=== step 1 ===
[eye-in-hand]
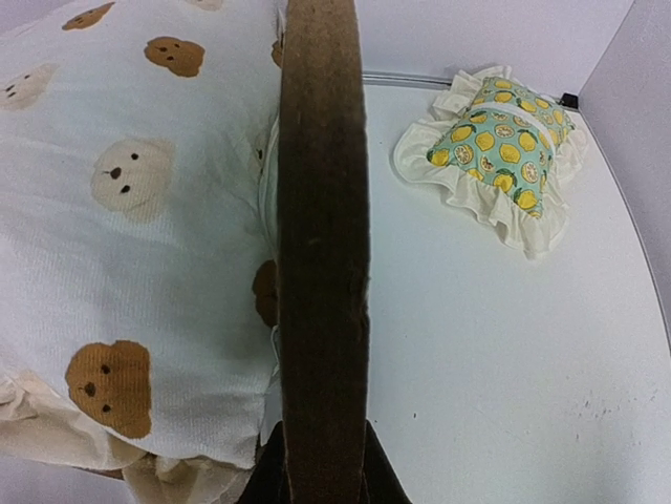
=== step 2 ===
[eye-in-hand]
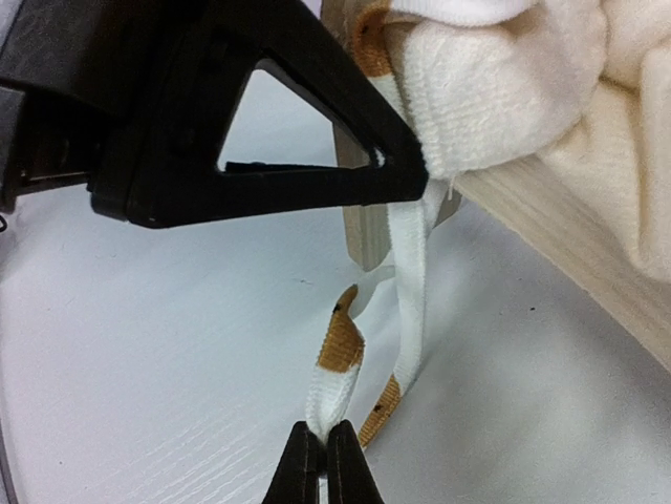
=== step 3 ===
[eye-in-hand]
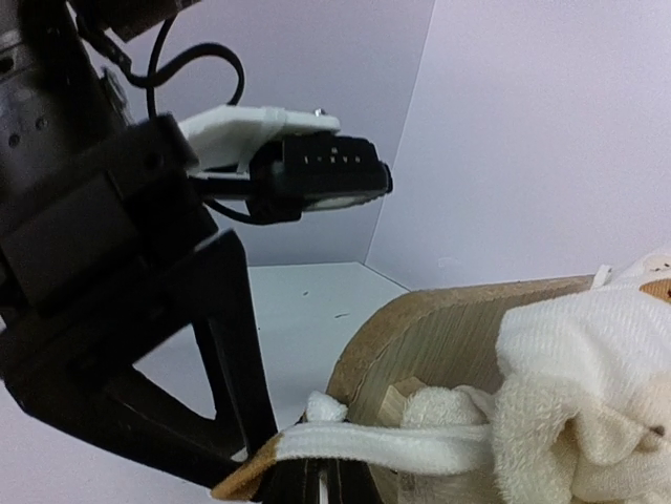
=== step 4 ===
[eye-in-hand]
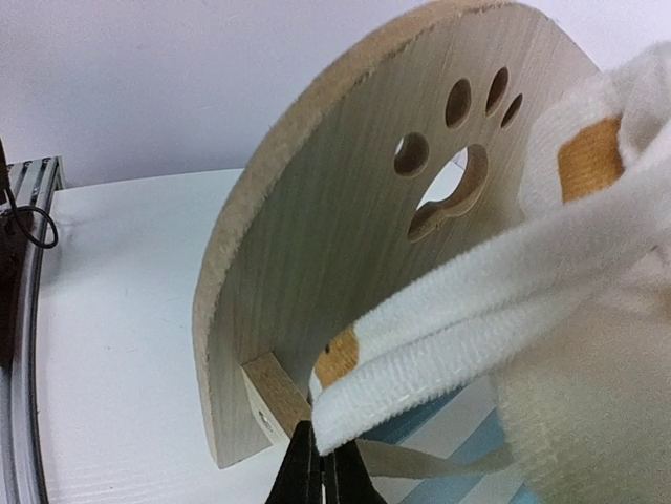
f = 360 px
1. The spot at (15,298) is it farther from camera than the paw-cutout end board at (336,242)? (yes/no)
Yes
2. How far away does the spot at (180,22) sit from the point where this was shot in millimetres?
Approximately 340 mm
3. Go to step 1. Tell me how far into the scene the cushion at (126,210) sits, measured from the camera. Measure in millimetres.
Approximately 117 mm
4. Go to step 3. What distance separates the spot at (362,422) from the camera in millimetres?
Approximately 107 mm
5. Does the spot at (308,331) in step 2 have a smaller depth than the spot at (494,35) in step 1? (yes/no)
Yes
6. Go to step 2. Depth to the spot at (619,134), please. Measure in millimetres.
Approximately 46 mm
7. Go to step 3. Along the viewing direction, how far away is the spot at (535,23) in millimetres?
Approximately 441 mm
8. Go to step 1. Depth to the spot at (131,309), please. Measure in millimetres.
Approximately 113 mm
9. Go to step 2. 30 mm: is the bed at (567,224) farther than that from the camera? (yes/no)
Yes
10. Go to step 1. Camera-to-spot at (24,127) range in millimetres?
Approximately 107 mm
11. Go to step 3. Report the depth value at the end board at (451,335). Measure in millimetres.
Approximately 120 mm
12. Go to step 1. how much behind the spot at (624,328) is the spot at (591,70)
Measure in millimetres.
Approximately 130 mm
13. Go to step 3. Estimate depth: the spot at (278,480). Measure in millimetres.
Approximately 65 mm
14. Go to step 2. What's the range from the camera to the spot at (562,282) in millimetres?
Approximately 165 mm
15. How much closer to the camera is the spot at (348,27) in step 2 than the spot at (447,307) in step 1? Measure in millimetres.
215 mm
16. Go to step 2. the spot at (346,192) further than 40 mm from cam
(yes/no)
Yes
